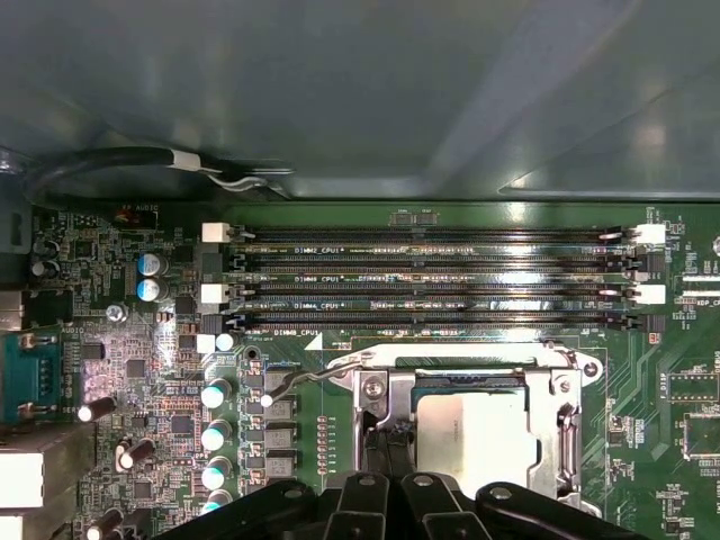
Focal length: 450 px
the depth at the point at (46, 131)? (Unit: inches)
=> 3.9 inches
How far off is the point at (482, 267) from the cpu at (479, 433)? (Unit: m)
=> 0.060 metres
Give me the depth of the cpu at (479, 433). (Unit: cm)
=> 15.9 centimetres
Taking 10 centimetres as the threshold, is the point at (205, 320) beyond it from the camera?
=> Yes
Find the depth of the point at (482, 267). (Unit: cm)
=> 16.6 centimetres
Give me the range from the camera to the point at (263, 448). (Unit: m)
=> 0.165 metres
